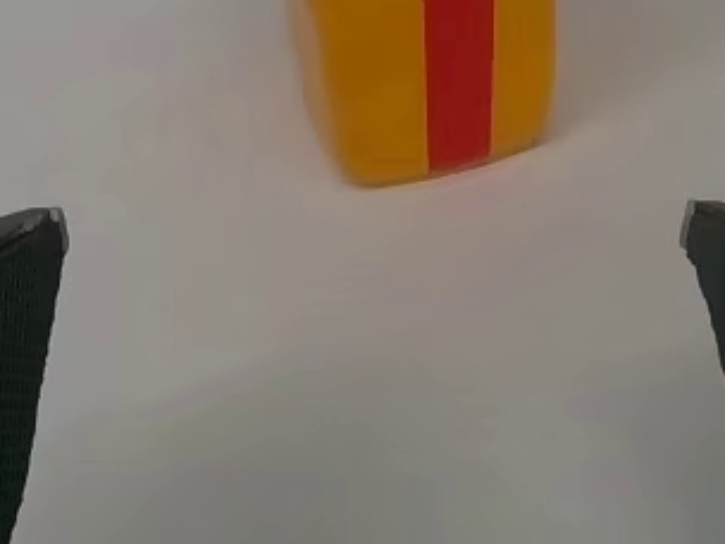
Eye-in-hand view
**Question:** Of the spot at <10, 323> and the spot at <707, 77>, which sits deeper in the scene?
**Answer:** Of the pair the spot at <10, 323> and the spot at <707, 77>, the one farther out is the spot at <707, 77>.

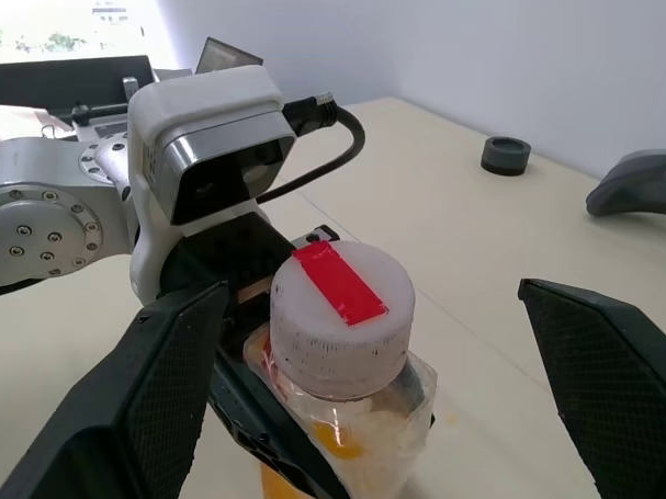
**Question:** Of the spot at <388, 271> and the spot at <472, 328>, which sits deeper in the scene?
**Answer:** Of the pair the spot at <388, 271> and the spot at <472, 328>, the one farther out is the spot at <472, 328>.

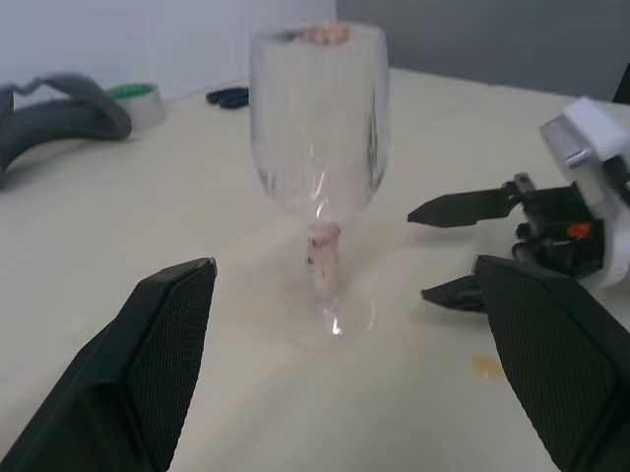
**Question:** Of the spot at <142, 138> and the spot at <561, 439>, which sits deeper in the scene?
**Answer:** Of the pair the spot at <142, 138> and the spot at <561, 439>, the one farther out is the spot at <142, 138>.

